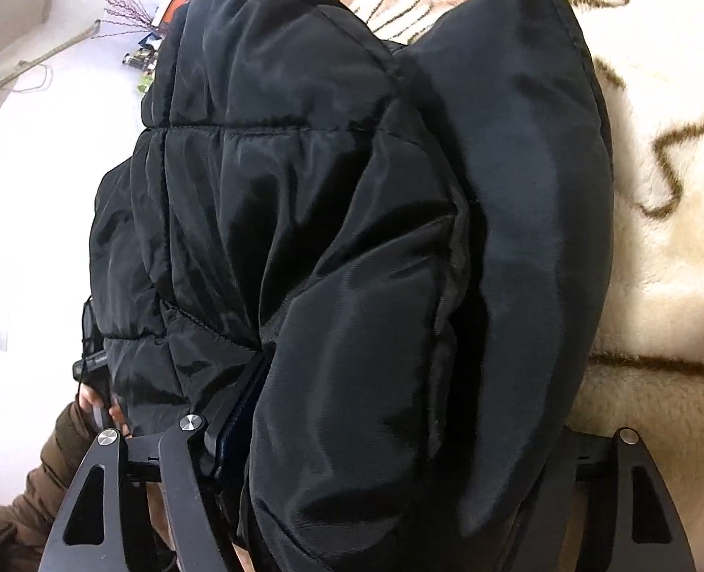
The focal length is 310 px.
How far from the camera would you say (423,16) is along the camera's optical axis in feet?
0.491

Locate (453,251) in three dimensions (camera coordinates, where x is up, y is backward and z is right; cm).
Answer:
(0.7, -6.2, 2.1)

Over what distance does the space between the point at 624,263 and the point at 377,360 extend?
76 millimetres

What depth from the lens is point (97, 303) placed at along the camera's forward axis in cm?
23.8

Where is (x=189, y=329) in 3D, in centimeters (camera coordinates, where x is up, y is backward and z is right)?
(-2.9, -18.4, -10.6)

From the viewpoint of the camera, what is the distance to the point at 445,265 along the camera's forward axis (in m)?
0.061

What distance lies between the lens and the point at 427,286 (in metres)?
0.060

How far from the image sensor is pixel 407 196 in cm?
6.4

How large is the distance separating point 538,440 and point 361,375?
3.9 cm

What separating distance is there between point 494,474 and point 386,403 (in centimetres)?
2.9

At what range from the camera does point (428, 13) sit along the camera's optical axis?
0.480ft

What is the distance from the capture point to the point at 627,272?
63 mm

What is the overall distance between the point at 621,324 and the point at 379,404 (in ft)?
0.234

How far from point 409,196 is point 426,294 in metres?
0.021

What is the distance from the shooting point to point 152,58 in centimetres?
135.7

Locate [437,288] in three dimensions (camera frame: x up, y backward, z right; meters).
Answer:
(0.000, -0.060, 0.017)

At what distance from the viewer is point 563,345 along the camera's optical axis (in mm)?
48
